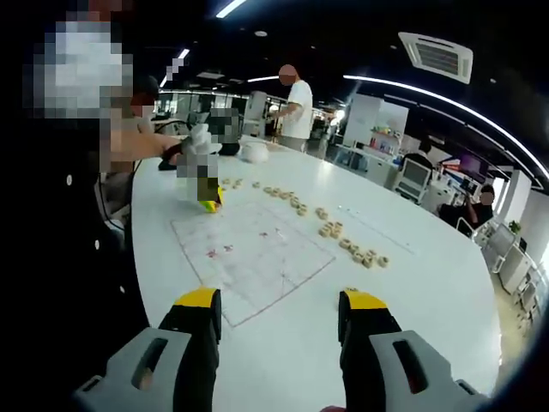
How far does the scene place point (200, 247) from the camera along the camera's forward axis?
0.310 meters

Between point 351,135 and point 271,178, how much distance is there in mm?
4587

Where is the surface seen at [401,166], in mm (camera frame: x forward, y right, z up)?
(2238, 1816, 602)

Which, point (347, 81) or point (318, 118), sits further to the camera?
point (318, 118)

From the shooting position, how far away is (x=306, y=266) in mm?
320

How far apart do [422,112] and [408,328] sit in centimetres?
587.6

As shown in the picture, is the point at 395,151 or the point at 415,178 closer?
the point at 415,178

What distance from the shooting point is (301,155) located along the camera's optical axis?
4.157 ft

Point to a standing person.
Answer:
(298,107)

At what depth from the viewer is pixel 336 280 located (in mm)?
298

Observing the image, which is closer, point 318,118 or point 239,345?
point 239,345

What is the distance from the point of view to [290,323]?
0.212 meters

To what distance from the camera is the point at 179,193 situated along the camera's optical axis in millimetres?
475

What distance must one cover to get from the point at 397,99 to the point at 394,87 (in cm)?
61.1

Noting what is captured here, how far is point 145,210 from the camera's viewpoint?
0.365 meters

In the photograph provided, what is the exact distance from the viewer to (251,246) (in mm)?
344

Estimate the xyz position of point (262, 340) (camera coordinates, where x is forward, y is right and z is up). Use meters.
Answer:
(0.183, -0.023, -0.168)

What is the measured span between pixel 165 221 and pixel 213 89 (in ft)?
20.418
